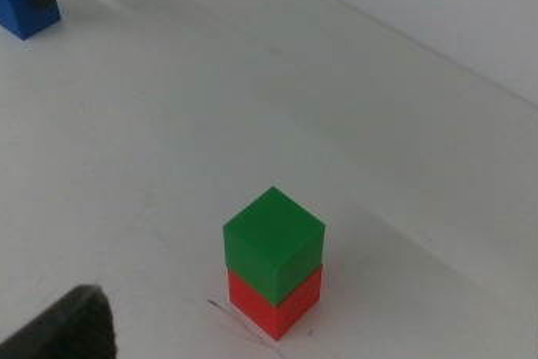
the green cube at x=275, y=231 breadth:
6.9 centimetres.
